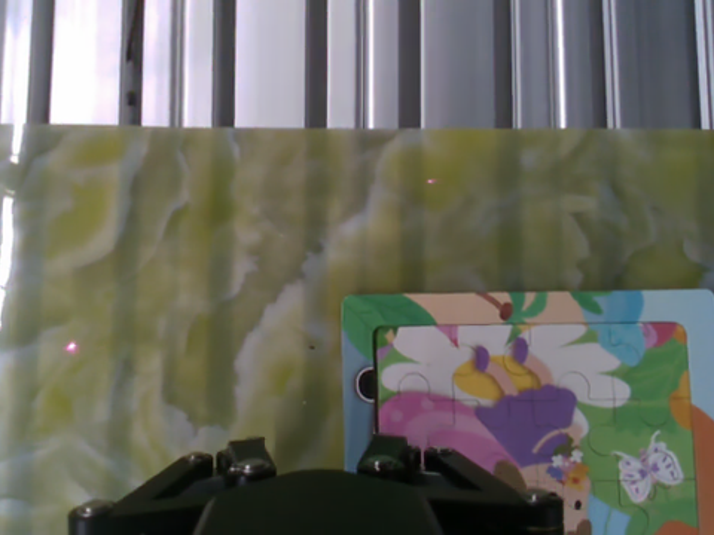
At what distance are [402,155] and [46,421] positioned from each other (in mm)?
182

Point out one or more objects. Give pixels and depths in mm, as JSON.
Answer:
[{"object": "puzzle", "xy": [536, 409], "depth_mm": 265}]

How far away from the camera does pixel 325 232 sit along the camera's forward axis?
27.8 centimetres

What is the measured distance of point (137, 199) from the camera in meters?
0.279

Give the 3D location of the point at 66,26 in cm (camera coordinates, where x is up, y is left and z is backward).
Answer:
(10.5, 12.7, -28.8)

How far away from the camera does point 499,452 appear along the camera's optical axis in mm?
264

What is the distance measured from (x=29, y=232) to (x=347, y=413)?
0.153 m

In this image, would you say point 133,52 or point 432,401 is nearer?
point 432,401

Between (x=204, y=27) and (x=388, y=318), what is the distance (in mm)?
149

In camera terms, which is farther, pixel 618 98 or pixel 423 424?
pixel 618 98

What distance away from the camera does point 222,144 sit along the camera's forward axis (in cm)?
28.1

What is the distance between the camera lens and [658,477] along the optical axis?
10.39 inches

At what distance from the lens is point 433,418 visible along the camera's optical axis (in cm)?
26.6

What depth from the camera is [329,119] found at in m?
0.285

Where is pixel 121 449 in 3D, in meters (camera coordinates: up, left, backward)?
(-0.074, 0.095, -0.270)

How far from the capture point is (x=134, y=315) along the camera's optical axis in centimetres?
27.4

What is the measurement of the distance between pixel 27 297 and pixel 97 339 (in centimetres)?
3.4
